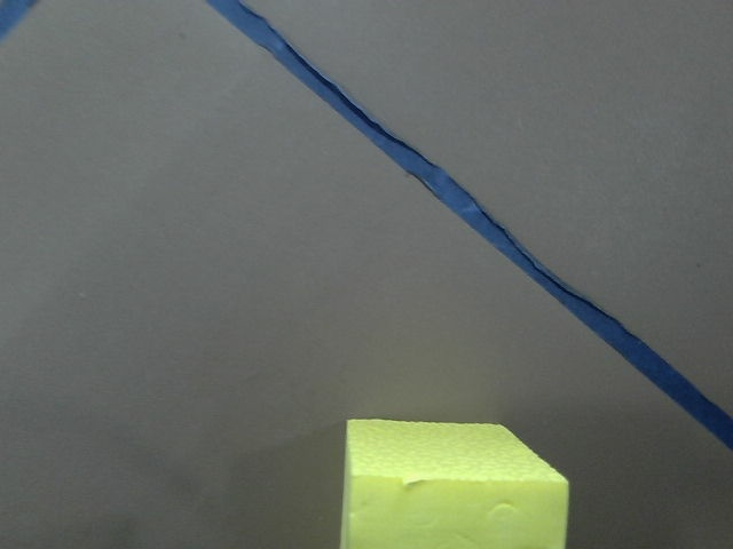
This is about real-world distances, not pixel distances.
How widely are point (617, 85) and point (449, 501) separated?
0.170 metres

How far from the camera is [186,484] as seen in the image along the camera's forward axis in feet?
0.646

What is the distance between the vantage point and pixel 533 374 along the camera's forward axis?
20.6 cm

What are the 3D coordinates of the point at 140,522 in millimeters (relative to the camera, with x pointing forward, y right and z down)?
(196, -83, 90)

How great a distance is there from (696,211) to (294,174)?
15.9cm

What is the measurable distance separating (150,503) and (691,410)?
0.691 ft

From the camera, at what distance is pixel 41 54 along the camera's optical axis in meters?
0.196

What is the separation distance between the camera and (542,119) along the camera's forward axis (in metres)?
0.208

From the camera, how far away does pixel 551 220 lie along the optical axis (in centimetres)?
20.7

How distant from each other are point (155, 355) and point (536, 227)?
0.152 metres

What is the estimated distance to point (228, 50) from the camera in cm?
20.0

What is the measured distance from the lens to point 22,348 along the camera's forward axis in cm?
19.4

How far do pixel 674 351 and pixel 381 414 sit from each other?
118 mm

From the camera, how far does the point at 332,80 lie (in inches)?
7.95

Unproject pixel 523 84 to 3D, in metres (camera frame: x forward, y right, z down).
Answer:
(0.207, 0.061, -0.076)

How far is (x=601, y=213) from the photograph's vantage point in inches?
8.21

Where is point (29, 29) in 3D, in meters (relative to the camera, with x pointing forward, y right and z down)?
(0.196, -0.125, -0.092)
